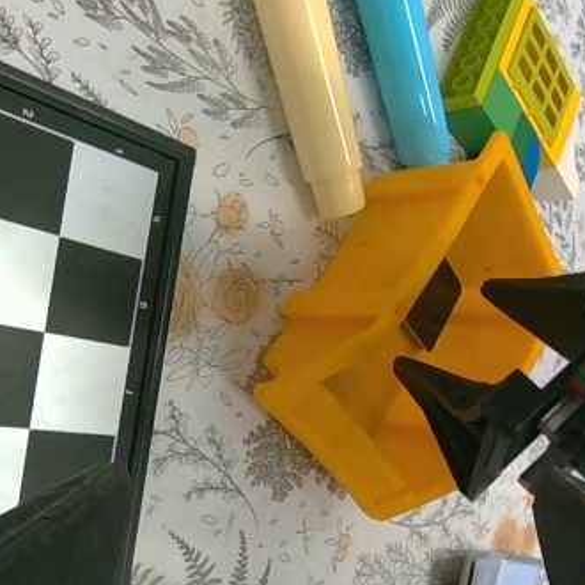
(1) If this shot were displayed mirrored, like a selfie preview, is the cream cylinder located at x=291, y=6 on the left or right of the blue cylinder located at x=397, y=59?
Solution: right
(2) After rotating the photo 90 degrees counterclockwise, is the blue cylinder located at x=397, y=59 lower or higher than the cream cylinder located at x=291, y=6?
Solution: higher
